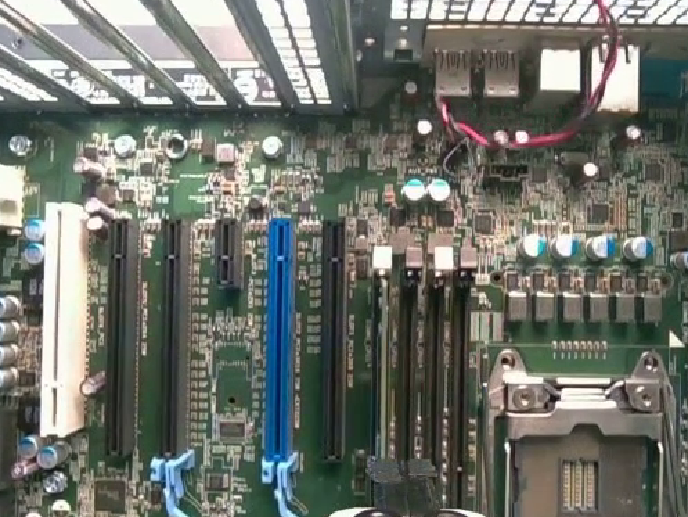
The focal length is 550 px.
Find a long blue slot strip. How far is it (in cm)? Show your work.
Location: (280, 463)
Edge pixels: (276, 218), (282, 516)
Apparent size = √((282 - 276)² + (516 - 218)²) = 298 px
True size ≈ 10.9 cm
Depth = focal length · true size / apparent size = 550 · 10.9 / 298 = 20.1 cm
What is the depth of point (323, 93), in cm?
19.1
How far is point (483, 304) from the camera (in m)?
0.21
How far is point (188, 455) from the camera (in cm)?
20.9
